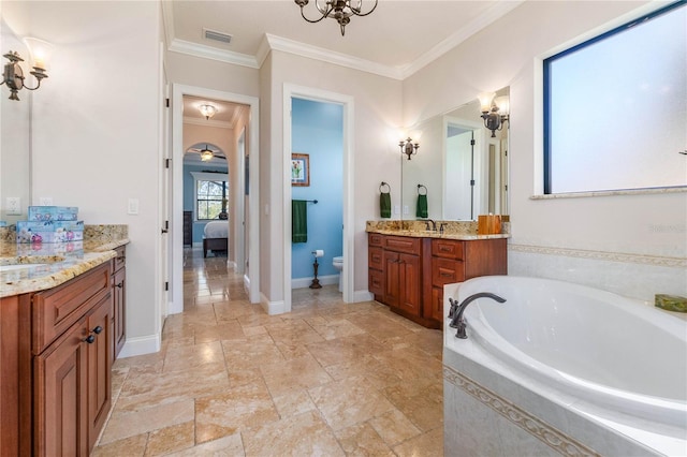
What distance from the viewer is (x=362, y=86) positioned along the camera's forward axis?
147 inches

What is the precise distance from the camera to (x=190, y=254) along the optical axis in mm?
8258

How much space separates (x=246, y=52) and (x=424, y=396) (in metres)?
3.78

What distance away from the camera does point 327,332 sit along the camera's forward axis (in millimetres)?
2775

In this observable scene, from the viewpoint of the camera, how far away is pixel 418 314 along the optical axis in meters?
2.93

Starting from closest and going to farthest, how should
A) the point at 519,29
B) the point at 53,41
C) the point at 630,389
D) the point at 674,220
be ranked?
the point at 630,389 < the point at 674,220 < the point at 53,41 < the point at 519,29

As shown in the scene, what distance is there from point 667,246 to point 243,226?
4.90m

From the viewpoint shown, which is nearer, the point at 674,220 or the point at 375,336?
the point at 674,220

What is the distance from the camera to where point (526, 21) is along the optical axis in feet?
8.17

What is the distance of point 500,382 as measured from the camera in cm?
95

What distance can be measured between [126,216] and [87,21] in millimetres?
1373

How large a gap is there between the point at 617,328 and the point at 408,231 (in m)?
2.04

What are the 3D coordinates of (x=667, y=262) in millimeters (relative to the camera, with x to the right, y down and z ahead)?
(1849, 193, 1757)

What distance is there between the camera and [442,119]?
133 inches

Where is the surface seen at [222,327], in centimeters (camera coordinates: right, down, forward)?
(-113, 93, 288)

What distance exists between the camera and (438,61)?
3.41 meters

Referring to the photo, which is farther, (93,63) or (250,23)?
(250,23)

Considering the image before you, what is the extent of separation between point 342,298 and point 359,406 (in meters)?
2.17

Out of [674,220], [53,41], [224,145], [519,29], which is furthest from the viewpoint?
[224,145]

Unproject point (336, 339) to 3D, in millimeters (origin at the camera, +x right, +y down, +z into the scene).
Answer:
(-59, 941, 2605)

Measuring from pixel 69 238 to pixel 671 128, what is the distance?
364cm

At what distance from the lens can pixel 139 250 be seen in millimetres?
2289

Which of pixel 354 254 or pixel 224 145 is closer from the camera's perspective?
pixel 354 254
